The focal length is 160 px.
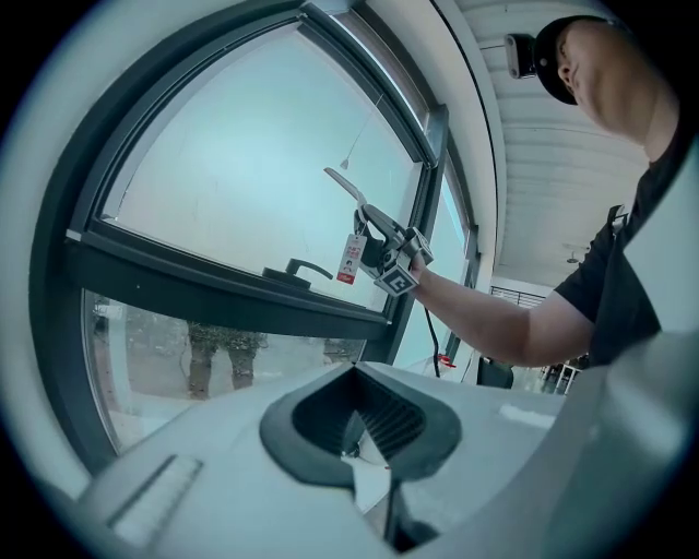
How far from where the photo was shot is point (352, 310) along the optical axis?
482 millimetres

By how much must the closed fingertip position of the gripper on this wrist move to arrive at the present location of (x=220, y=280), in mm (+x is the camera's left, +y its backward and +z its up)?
(227, -120, 54)

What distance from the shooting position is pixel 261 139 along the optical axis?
270 millimetres

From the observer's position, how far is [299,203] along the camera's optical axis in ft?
1.21

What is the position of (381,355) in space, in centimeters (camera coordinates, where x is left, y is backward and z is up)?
(-12.0, -62.8, -30.7)

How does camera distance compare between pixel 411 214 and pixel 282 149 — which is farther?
pixel 411 214

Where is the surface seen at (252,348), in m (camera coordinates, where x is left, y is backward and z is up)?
(0.253, -0.364, -0.176)

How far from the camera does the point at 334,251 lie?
46.3cm

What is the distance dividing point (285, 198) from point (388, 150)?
488mm

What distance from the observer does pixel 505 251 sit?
8.637 ft

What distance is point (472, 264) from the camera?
2.04 metres

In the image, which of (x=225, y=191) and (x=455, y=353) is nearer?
(x=225, y=191)

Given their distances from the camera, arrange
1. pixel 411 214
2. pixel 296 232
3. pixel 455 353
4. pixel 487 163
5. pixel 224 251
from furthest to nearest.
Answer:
pixel 455 353 > pixel 487 163 > pixel 411 214 > pixel 296 232 > pixel 224 251

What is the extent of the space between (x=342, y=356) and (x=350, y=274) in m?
0.43

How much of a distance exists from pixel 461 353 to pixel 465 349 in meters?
0.10

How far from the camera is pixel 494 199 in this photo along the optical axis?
142.6 cm

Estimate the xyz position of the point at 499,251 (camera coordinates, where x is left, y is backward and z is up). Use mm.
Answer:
(-2964, -2634, 574)

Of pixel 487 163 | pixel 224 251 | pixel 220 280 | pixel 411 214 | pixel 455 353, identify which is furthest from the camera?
pixel 455 353

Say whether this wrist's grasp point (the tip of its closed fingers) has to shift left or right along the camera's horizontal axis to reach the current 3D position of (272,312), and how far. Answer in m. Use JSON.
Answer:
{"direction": "left", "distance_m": 0.169}

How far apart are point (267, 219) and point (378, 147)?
0.49 metres

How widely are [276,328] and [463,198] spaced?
2.22 meters

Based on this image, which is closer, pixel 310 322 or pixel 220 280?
pixel 220 280

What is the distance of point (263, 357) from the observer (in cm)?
39.1

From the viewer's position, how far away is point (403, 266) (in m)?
0.28

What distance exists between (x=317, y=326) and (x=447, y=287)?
0.31 meters

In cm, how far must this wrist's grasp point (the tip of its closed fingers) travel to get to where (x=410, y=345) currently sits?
107.4

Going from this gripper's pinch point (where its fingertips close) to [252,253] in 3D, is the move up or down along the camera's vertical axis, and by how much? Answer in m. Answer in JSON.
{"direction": "up", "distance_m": 0.108}
